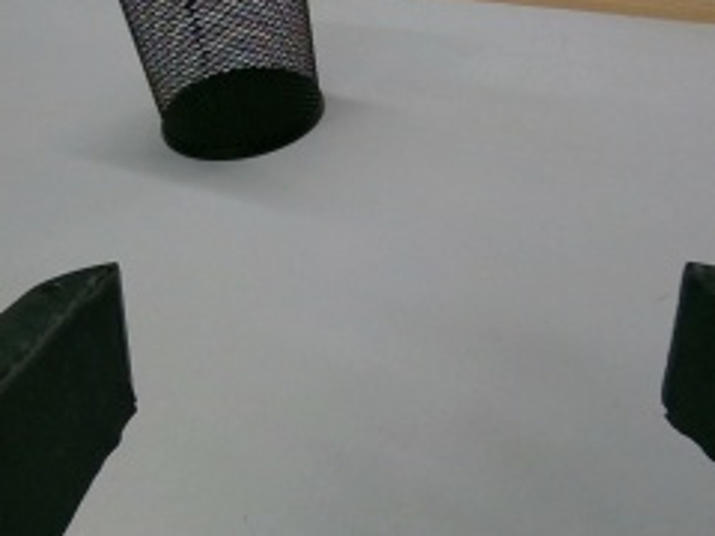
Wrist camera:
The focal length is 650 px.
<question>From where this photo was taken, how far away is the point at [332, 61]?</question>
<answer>Roughly 36.6 centimeters</answer>
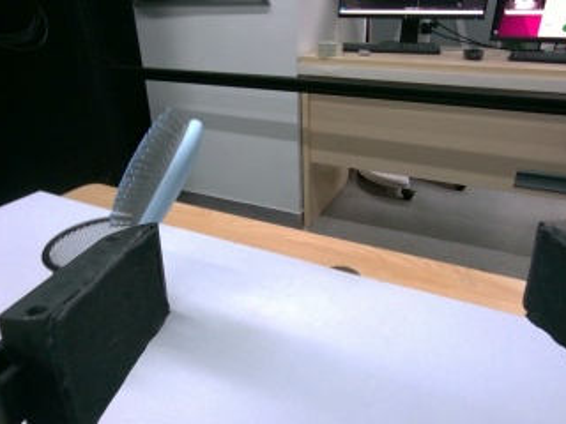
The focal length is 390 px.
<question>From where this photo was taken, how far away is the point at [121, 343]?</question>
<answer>Roughly 7.7 centimeters</answer>
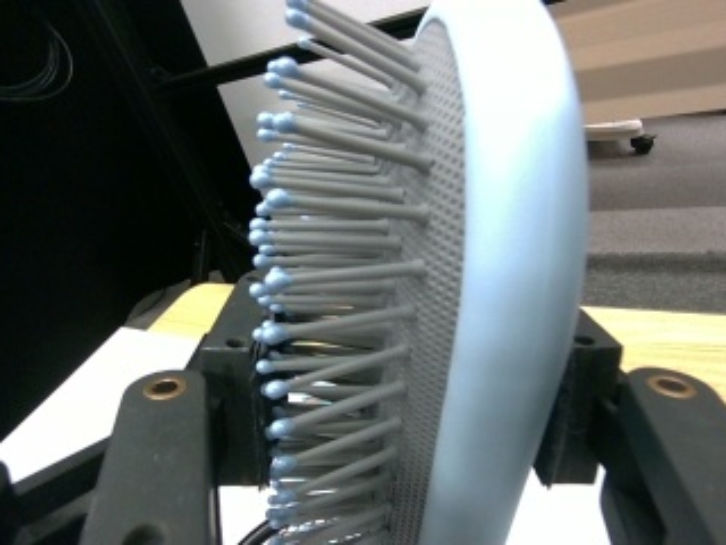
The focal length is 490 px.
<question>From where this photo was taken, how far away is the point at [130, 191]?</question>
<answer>Roughly 135.3 centimeters</answer>
